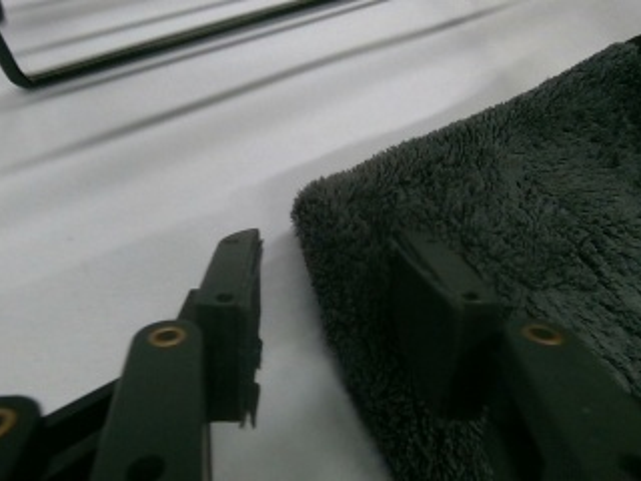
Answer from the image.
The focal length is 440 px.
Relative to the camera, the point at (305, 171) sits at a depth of 14.0 cm.
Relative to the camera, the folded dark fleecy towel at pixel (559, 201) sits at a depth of 13.7 cm.
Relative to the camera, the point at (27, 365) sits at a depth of 9.7 cm.
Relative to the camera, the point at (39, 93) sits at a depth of 12.4 cm.
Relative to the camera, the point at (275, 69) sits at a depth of 15.3 cm.
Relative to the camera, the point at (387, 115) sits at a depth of 15.9 cm.
